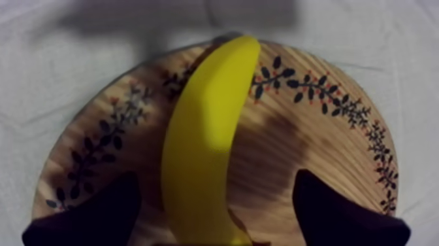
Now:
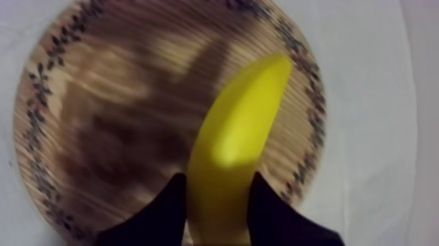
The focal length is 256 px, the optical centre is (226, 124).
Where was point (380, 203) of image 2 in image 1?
out of view
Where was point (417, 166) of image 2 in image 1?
out of view
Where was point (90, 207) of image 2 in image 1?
out of view
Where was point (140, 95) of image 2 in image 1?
hidden
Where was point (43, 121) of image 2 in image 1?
out of view
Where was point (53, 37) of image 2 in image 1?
[76, 155]
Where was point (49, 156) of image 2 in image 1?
out of view
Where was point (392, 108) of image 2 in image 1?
out of view
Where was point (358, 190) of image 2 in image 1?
out of view
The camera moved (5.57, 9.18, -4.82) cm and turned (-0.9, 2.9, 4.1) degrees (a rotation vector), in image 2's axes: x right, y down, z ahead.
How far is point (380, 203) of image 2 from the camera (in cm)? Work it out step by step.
Same point in image 1: out of view, so can't triangulate
Depth ≈ 33.8 cm
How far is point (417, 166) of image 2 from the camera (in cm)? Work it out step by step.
Same point in image 1: out of view, so can't triangulate
Depth ≈ 36.5 cm
